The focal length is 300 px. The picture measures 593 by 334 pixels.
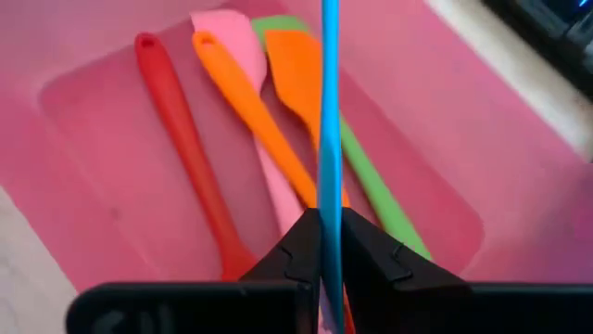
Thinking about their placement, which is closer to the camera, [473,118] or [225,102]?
[225,102]

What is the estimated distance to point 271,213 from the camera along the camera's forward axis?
17.1 centimetres

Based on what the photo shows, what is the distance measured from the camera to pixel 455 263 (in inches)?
7.15

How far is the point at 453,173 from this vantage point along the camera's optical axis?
0.680 ft

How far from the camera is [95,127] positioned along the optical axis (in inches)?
6.44

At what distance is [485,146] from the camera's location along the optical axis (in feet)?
0.739

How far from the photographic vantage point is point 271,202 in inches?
6.82

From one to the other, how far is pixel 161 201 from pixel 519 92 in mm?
295

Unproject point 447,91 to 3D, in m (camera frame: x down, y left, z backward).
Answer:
(-0.062, -0.119, -0.238)

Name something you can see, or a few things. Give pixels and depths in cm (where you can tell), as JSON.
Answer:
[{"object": "blue spatula", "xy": [330, 102]}, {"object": "green spatula", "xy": [372, 181], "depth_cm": 17.9}]

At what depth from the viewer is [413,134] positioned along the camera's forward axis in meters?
0.211

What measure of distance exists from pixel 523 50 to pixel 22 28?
0.387 m

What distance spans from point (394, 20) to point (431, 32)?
0.036 meters

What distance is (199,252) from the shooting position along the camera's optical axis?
0.508 ft

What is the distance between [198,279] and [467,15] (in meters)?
0.314

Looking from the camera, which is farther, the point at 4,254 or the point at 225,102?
the point at 225,102

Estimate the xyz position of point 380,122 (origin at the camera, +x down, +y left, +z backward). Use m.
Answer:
(-0.033, -0.057, -0.208)

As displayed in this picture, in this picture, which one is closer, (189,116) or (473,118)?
(189,116)
